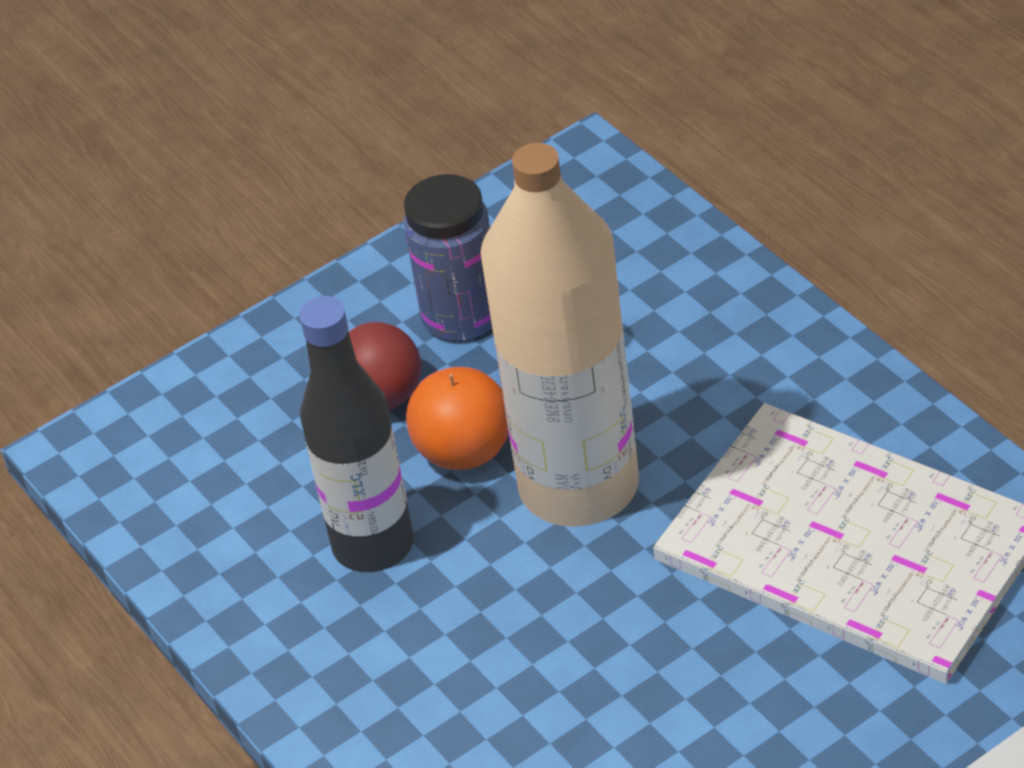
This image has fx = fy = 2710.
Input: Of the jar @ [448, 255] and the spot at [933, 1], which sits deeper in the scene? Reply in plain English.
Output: Comparing the jar @ [448, 255] with the spot at [933, 1], the object at greater depth is the spot at [933, 1].
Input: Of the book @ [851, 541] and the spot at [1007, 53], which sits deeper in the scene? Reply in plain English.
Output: Comparing the book @ [851, 541] with the spot at [1007, 53], the object at greater depth is the spot at [1007, 53].
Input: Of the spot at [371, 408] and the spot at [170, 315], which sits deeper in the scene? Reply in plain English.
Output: Comparing the spot at [371, 408] with the spot at [170, 315], the object at greater depth is the spot at [170, 315].
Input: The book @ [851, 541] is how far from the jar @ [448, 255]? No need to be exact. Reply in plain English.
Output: The direct distance between the jar @ [448, 255] and the book @ [851, 541] works out to 0.4 metres.
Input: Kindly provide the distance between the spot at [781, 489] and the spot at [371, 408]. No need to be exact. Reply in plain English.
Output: The estimated distance from the spot at [371, 408] to the spot at [781, 489] is 0.3 metres.
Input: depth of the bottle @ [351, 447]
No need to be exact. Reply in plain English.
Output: The depth at the bottle @ [351, 447] is 1.8 metres.
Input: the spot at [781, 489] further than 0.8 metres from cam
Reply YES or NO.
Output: YES
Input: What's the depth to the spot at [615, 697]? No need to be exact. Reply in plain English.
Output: The depth at the spot at [615, 697] is 1.8 metres.
